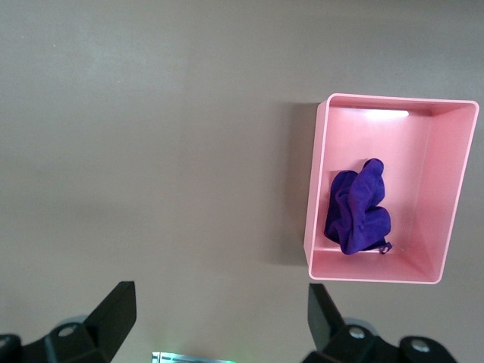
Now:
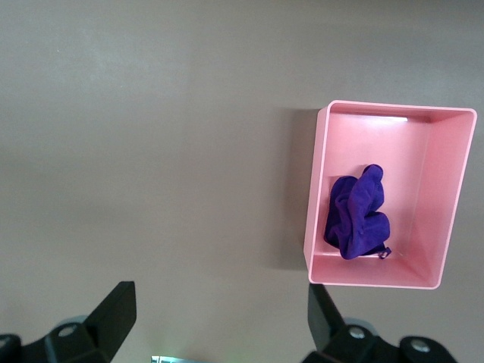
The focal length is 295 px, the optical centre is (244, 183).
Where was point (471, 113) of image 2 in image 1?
[473, 105]
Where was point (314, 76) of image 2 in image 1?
[313, 69]
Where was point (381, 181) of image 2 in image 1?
[381, 175]
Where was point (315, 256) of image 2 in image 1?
[316, 251]
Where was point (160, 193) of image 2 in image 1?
[159, 189]
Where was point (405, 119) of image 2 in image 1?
[406, 112]
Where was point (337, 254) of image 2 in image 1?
[338, 249]
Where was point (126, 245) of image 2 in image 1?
[125, 242]
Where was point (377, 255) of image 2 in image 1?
[378, 250]
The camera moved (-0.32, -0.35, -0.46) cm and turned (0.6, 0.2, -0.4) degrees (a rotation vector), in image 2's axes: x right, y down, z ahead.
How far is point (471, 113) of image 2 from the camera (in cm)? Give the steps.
Match in image 1: (473, 105)
Lens distortion: small
With the camera's turn undone = (473, 105) rotated by (-0.6, -0.2, 0.4) degrees = (471, 110)
Shift in y = 110 - 113 = -3 px, too small to triangulate
Depth ≈ 46.6 cm
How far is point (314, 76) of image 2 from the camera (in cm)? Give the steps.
Match in image 1: (313, 69)
Lens distortion: small
With the camera's turn undone = (313, 69) rotated by (-0.6, -0.2, 0.4) degrees = (312, 73)
Shift in y = 73 - 76 = -3 px, too small to triangulate
Depth ≈ 54.9 cm
